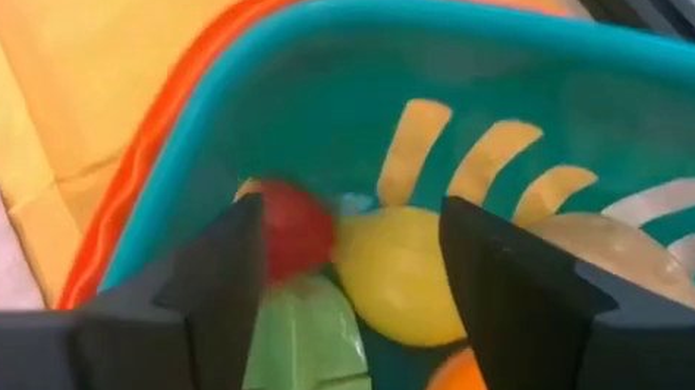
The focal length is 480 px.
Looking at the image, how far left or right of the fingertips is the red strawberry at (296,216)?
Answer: 1.3 cm to the left
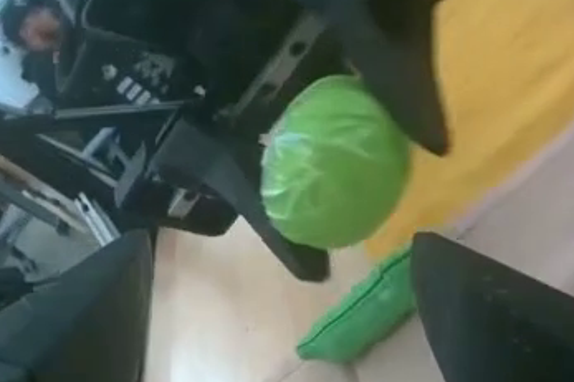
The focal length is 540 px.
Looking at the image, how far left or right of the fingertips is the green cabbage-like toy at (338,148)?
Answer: 1.5 cm to the right
